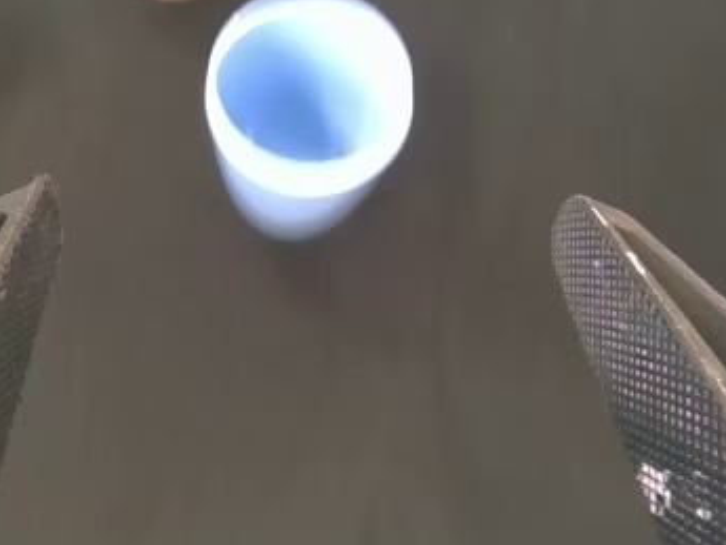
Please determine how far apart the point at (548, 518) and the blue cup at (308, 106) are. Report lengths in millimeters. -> roughly 224 millimeters
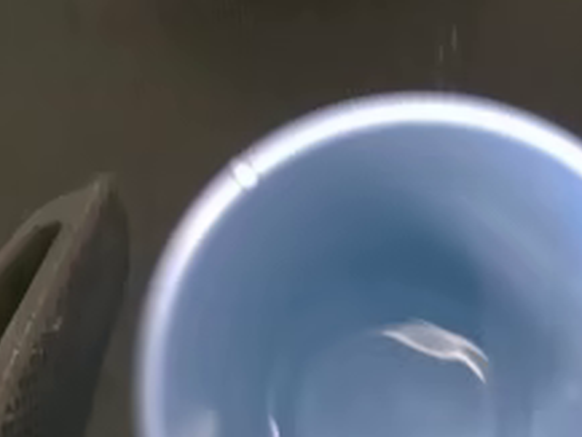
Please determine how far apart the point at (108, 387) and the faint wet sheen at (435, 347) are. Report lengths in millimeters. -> roughly 84 millimeters
